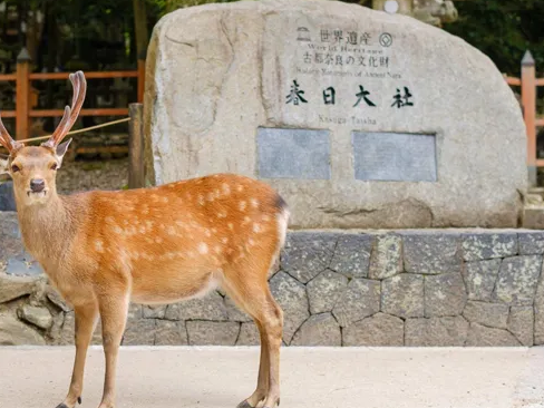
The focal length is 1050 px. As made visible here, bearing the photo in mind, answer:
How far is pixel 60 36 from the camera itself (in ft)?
69.6

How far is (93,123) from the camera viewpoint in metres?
18.2

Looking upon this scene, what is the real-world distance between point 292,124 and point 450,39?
1.45 meters

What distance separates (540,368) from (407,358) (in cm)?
82

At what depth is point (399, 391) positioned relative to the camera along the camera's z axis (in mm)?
5482

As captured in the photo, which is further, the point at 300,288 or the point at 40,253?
the point at 300,288

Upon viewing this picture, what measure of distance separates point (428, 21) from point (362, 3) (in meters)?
2.17

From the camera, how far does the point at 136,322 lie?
7.09m

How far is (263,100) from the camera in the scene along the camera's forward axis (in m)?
7.68

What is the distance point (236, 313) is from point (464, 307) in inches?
62.1

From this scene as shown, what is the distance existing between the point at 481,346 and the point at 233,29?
2.88 meters

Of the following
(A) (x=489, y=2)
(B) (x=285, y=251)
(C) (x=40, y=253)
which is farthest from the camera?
(A) (x=489, y=2)

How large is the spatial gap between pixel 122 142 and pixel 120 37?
7.36m

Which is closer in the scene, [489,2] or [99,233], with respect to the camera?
[99,233]

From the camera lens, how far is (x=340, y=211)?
7.75 metres

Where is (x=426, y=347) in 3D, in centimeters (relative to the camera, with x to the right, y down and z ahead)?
(105, 97, 716)

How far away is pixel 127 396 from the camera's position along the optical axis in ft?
17.4

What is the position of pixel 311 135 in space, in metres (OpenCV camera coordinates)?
(0.29, -0.51, 7.78)

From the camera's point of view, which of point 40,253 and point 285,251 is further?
point 285,251

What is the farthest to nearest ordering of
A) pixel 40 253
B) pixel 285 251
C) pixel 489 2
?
pixel 489 2
pixel 285 251
pixel 40 253

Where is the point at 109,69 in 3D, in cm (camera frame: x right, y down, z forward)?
(-313, -259, 2005)

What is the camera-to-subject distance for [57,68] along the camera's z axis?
20006 mm

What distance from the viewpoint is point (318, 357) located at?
659 centimetres
